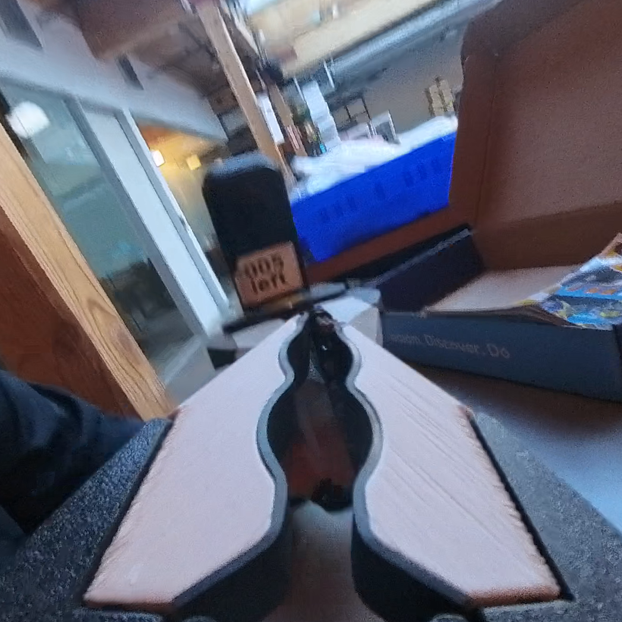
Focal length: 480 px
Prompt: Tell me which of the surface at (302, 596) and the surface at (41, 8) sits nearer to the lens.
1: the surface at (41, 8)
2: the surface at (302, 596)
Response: 2

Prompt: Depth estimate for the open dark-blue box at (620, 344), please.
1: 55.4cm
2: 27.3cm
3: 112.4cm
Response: 2

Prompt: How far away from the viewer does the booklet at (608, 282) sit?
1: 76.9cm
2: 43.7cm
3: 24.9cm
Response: 2

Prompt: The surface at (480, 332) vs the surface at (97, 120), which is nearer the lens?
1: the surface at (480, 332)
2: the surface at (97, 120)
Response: 1

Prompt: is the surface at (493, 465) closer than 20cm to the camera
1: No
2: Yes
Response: 2

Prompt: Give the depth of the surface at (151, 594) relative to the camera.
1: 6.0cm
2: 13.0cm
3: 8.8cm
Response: 1

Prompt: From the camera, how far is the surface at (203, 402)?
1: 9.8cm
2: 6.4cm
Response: 1

